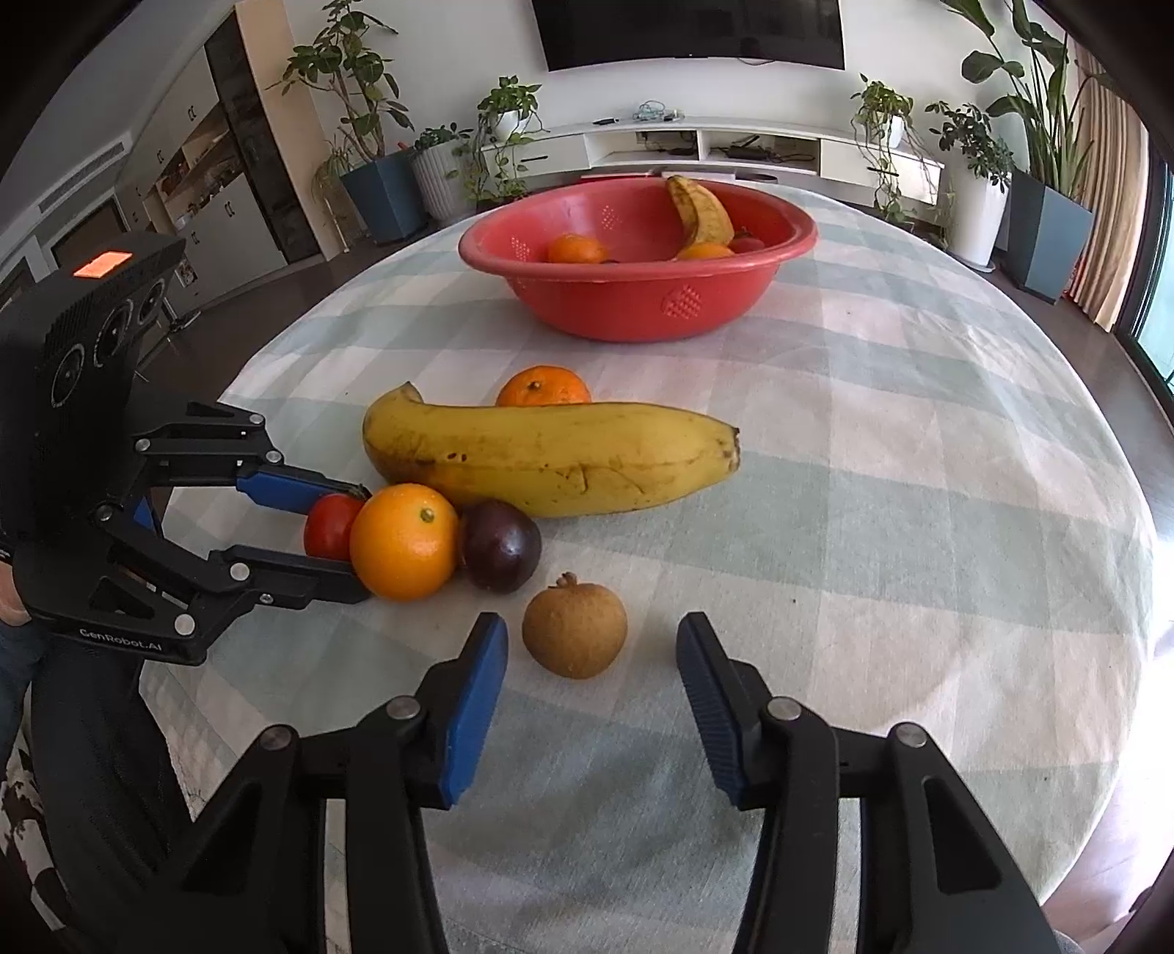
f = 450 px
With axes x right, y down, z forward, give the vector in centimetres that goes from the camera to the low white media console.
(44.6, -165.3, 151.0)
Output the position of the banana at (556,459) relative to the camera: x, y, z in centimetres, axes x right, y down, z forward.
(-0.9, -1.4, 12.5)
